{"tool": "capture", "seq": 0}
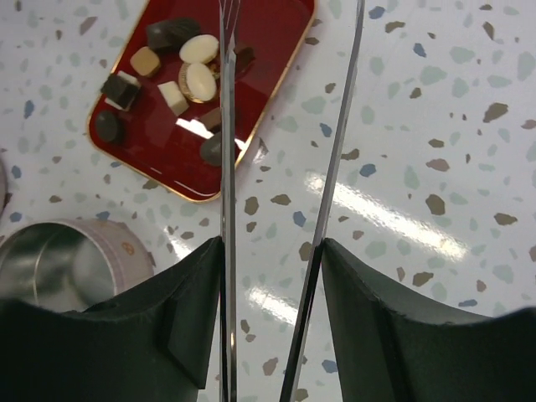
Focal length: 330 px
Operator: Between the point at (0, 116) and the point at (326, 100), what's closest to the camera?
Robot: the point at (326, 100)
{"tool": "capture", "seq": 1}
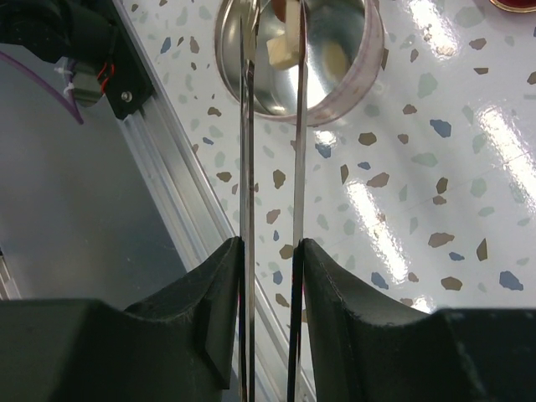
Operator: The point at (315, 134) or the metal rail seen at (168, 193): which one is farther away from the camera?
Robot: the metal rail seen at (168, 193)
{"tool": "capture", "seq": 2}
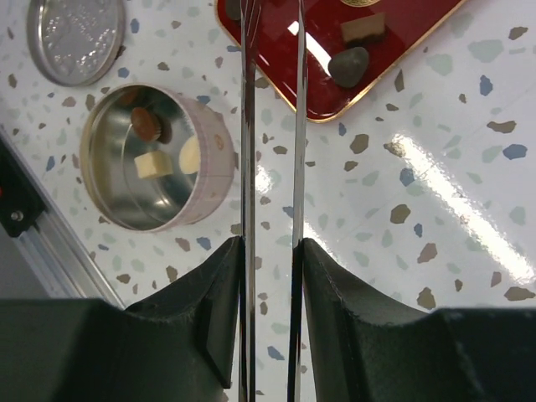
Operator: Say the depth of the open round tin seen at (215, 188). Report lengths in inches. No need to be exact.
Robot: 12 inches
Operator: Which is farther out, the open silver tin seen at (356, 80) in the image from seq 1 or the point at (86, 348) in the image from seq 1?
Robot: the open silver tin seen at (356, 80) in the image from seq 1
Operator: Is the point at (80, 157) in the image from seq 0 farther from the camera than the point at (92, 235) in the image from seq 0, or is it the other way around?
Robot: the point at (80, 157) in the image from seq 0
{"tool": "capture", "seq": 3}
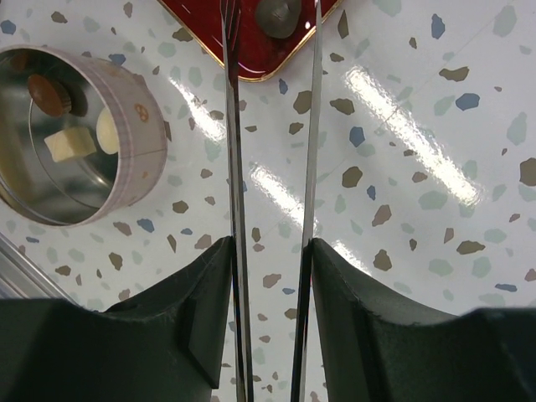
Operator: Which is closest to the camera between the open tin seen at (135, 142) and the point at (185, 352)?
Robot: the point at (185, 352)
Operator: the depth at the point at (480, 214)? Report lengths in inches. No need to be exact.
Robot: 10 inches
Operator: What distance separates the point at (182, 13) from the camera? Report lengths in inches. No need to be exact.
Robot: 10 inches
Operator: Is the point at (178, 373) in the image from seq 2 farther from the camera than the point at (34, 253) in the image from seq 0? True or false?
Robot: false
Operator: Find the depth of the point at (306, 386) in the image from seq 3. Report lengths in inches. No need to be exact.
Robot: 13 inches
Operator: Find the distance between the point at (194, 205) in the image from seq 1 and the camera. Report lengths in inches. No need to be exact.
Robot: 16 inches
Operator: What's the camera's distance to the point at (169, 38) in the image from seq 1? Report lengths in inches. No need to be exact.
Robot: 15 inches
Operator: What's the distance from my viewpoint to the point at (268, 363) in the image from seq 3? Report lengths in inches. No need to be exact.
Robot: 13 inches
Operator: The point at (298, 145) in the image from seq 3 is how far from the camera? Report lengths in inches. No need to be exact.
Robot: 11 inches
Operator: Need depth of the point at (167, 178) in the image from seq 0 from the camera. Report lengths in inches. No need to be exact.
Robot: 13 inches
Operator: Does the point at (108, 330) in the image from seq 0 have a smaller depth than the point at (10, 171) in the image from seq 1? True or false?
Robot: true
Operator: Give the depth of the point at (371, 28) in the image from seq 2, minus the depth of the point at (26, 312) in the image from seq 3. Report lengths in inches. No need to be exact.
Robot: 9 inches
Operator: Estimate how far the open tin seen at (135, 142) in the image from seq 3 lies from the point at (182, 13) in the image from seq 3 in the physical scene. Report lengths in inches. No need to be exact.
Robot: 4 inches
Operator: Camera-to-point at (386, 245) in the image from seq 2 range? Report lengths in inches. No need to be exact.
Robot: 12 inches
